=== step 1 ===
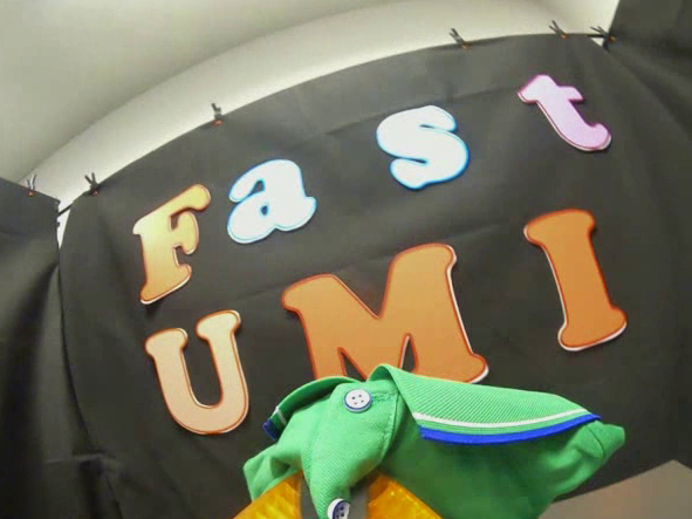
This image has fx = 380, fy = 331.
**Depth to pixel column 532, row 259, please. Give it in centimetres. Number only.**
75.3

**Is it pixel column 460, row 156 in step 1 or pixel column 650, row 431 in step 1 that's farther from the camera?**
pixel column 460, row 156 in step 1

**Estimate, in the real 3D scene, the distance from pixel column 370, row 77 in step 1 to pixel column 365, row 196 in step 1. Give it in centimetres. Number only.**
54.4

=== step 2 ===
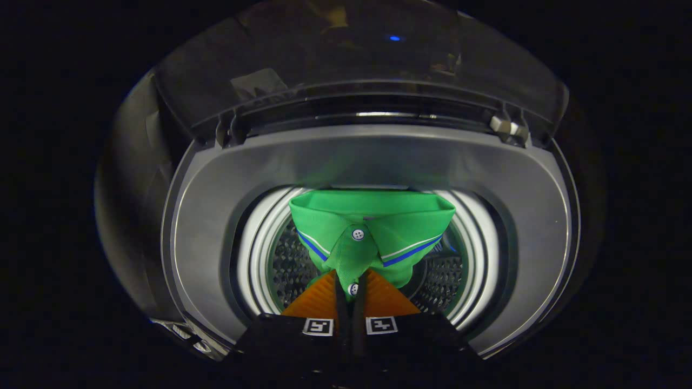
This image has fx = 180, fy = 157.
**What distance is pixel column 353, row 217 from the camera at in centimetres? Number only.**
12.0

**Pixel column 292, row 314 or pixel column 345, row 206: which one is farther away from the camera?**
pixel column 345, row 206

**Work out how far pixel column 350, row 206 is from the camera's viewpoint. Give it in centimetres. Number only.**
12.2

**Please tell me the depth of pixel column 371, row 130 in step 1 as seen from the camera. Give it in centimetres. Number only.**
101.6

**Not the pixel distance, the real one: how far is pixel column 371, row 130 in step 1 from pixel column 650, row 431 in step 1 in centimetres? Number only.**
109.6

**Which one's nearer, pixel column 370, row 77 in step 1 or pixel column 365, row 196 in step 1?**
pixel column 365, row 196 in step 1

